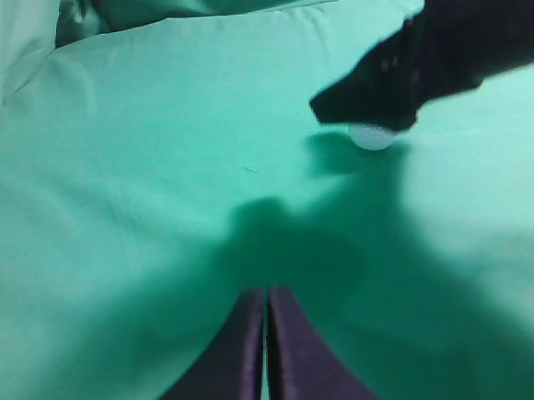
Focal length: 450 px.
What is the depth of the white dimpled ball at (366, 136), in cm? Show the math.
True size ≈ 3.3 cm
Endpoints: (348, 133), (392, 142)
Apparent size = √((392 - 348)² + (142 - 133)²) = 45 px
Distance = focal length × true size / apparent size = 450 × 3.3 / 45 = 33.0 cm
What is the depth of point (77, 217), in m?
0.333
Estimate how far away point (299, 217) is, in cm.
31.1
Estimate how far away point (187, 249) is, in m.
0.300
